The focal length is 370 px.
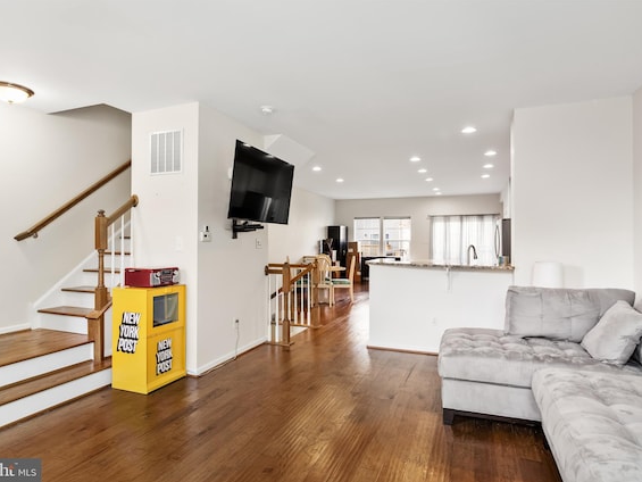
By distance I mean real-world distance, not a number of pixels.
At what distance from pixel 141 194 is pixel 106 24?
1.81 metres

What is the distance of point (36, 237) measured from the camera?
3793 millimetres

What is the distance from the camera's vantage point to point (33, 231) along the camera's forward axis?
3689 millimetres

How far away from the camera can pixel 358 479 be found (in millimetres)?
1915

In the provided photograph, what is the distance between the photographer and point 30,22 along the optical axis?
217 cm

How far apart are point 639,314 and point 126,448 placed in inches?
130

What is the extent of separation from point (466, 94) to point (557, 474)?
2.79 meters

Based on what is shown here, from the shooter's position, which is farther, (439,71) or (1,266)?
(1,266)

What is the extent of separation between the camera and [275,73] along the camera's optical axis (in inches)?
110

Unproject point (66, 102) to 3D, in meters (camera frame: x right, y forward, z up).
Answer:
(-2.38, 3.48, 1.29)

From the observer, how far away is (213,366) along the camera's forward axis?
3.59m

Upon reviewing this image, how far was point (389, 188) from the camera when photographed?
875 centimetres

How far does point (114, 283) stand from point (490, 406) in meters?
3.43

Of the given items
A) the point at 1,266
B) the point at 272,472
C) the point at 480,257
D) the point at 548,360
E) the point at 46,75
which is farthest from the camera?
the point at 480,257

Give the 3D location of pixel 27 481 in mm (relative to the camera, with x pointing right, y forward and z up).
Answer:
(-1545, 1964, -1268)

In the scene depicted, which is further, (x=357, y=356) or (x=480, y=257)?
(x=480, y=257)

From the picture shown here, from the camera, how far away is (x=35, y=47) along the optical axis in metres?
2.45

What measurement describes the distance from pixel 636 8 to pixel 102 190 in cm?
504

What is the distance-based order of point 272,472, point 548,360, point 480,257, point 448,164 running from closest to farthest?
point 272,472, point 548,360, point 448,164, point 480,257

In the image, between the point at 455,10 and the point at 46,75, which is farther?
the point at 46,75

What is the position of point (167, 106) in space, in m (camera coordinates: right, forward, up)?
(-1.46, 3.53, 1.28)

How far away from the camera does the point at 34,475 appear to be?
198cm

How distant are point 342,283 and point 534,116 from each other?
183 inches
